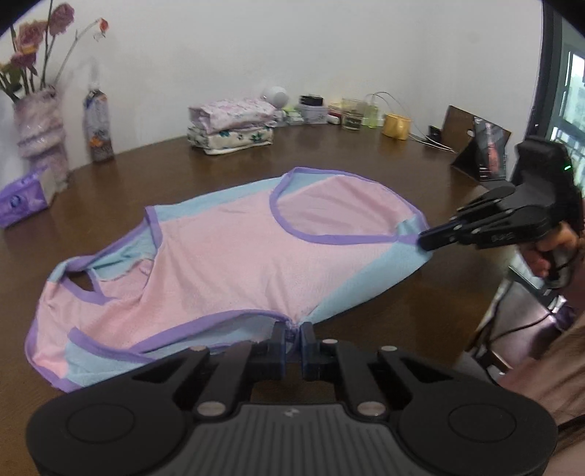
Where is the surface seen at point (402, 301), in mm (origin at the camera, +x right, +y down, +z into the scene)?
(111, 37, 259)

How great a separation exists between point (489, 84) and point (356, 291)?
69.38 inches

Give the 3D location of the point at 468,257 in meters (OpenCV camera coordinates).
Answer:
(0.251, -0.010, 0.329)

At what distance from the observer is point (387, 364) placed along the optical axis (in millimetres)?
83

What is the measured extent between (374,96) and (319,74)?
33.8 centimetres

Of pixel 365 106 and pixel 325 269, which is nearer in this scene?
pixel 325 269

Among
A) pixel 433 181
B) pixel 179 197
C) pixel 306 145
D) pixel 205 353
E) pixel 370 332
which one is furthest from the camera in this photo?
pixel 306 145

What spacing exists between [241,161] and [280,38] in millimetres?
540

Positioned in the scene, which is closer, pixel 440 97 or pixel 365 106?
pixel 365 106

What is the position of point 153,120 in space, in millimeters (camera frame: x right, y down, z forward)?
(-380, -396, 599)

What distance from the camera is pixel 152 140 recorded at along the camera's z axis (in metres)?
0.631

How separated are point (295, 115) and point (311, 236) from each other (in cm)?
66.2

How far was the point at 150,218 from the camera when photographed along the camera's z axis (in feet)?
1.072

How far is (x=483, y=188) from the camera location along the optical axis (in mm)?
587

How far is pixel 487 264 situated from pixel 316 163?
374 millimetres

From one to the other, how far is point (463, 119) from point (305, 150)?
1206mm

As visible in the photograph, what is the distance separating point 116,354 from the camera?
17.3 centimetres

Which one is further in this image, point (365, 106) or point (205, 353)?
point (365, 106)

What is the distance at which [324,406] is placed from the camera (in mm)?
62

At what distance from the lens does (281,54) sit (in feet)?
2.254

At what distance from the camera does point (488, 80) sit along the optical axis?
101.2cm

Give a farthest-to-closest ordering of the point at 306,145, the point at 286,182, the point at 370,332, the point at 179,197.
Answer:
the point at 306,145 → the point at 286,182 → the point at 179,197 → the point at 370,332

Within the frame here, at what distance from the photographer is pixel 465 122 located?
3.724 ft
